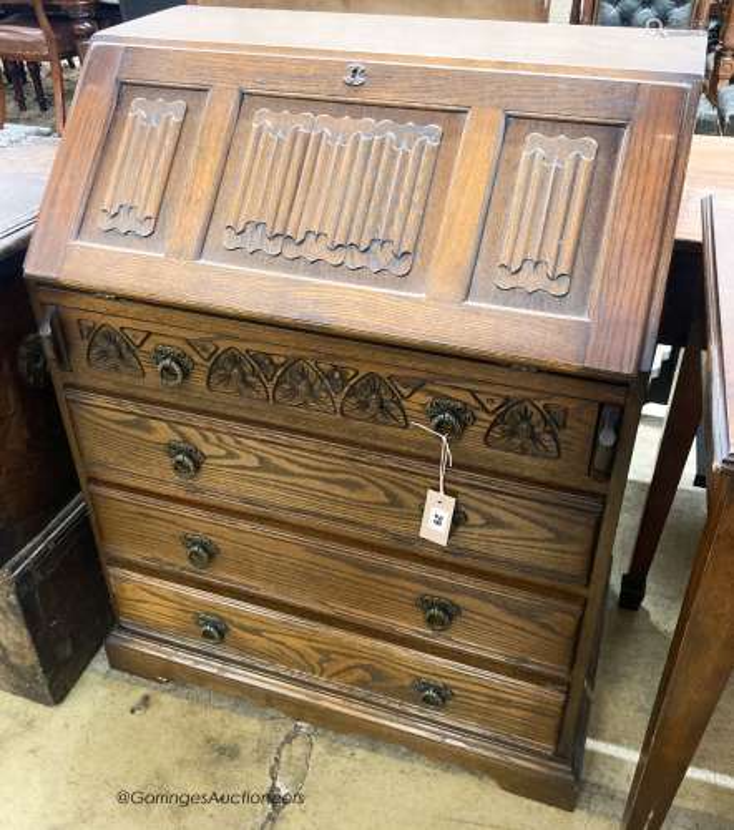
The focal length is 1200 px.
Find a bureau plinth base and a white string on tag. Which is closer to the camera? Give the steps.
Bureau plinth base: pixel (344, 716), depth: about 182.3 cm
White string on tag: pixel (444, 454), depth: about 145.8 cm
Depths: 145.8 < 182.3
Answer: white string on tag
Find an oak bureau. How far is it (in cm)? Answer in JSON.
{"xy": [366, 332], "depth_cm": 138.6}
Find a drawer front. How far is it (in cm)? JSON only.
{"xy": [347, 390], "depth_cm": 146.2}
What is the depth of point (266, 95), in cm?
146.6
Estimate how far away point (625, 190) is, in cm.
134.0
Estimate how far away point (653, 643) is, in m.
2.03
